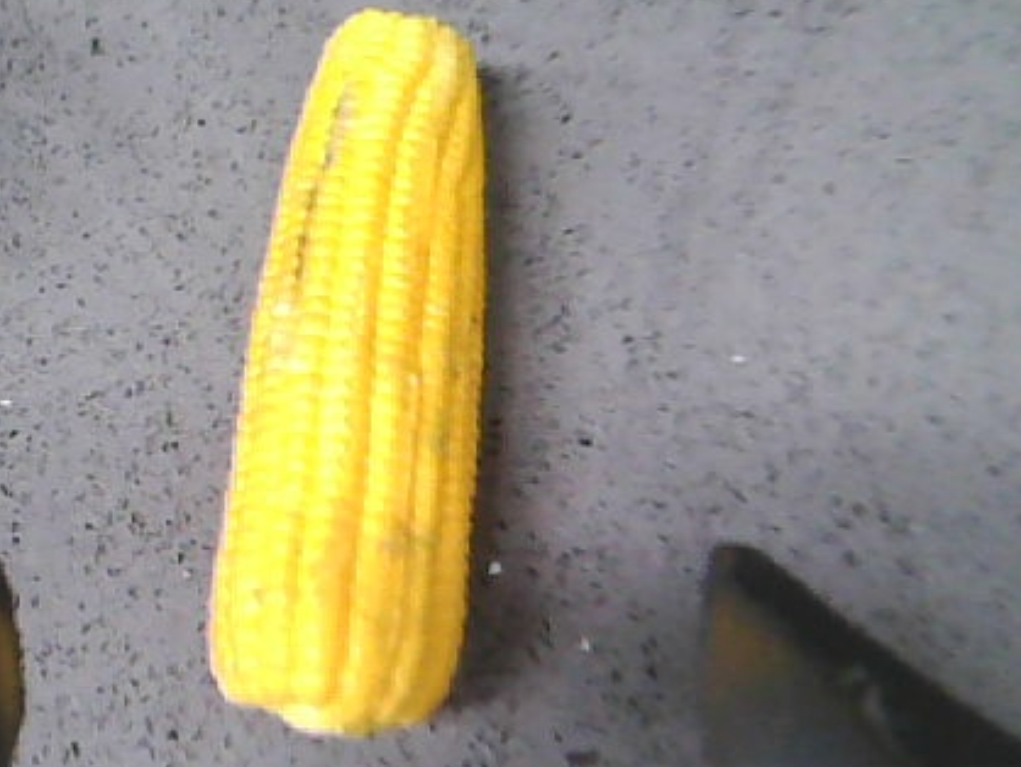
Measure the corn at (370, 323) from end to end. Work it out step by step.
Real size ~ 15.3 cm
Edges: (323, 730), (407, 17)
Size in the image = sqrt((407 - 323)**2 + (730 - 17)**2) = 718 px
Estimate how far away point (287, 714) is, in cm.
22.2
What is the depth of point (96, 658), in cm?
26.6
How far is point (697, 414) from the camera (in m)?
0.271
